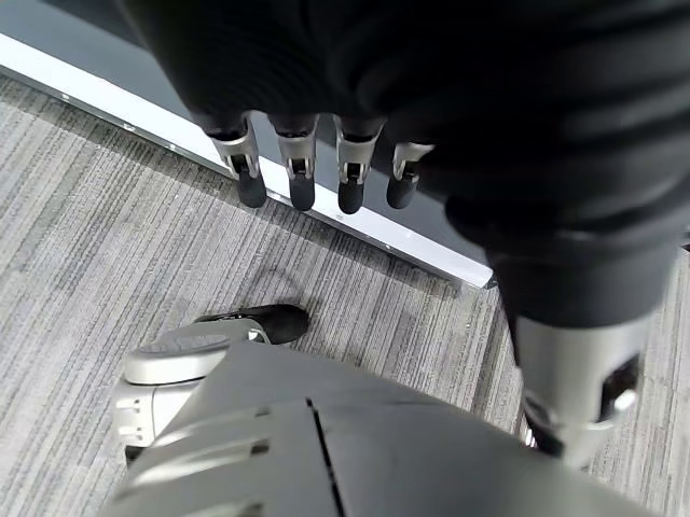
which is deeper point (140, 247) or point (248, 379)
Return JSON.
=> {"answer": "point (140, 247)"}
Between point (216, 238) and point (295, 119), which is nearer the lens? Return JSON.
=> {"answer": "point (295, 119)"}
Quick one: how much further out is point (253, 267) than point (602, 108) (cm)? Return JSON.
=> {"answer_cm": 54.4}
